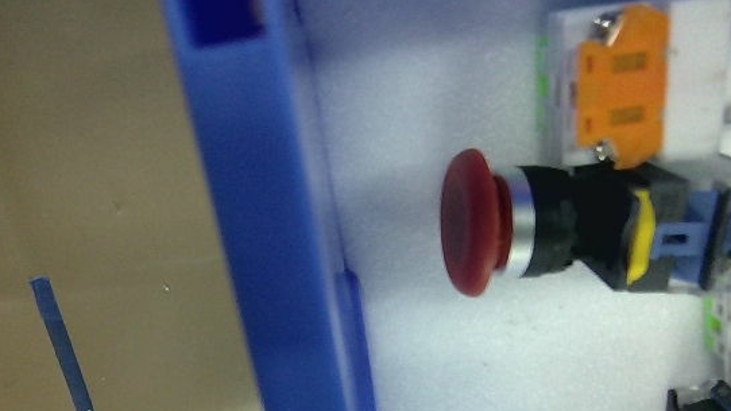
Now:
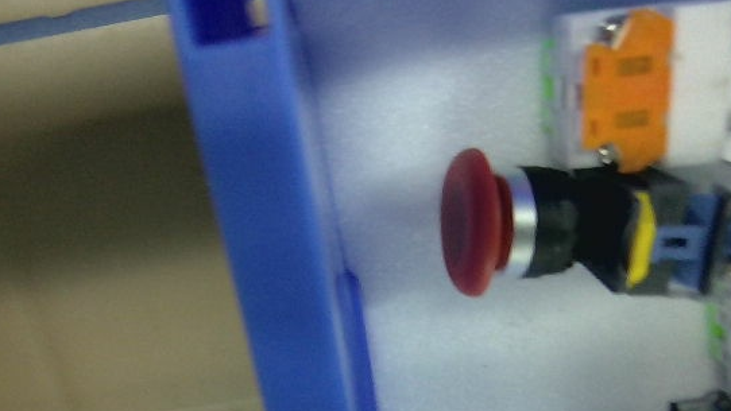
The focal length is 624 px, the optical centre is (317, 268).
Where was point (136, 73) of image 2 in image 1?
out of view
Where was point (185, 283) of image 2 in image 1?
out of view
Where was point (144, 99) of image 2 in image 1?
out of view
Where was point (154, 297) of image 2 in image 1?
out of view
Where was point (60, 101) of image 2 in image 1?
out of view
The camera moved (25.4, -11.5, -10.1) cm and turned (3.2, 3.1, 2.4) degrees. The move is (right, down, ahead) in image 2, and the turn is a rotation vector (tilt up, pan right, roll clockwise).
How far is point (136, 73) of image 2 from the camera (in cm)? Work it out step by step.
Same point in image 1: out of view, so can't triangulate
Depth ≈ 31.0 cm
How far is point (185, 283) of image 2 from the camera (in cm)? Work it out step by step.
Same point in image 1: out of view, so can't triangulate
Depth ≈ 35.1 cm
